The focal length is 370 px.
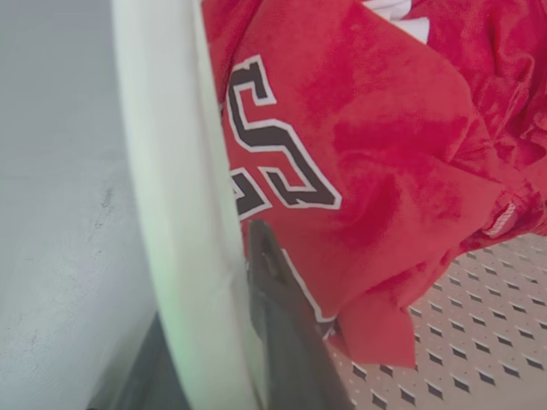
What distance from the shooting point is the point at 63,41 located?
14.24 inches

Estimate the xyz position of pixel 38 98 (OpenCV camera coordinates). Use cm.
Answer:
(-24.4, -11.2, 36.2)

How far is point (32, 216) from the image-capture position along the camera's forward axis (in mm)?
362

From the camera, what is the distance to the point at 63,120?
365 mm

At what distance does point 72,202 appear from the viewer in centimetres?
36.6

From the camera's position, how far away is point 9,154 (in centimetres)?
36.1

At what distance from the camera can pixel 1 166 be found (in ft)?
1.179

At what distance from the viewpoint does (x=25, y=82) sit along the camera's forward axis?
358 mm

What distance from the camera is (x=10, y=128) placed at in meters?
0.359

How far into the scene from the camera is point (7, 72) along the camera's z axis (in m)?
0.353
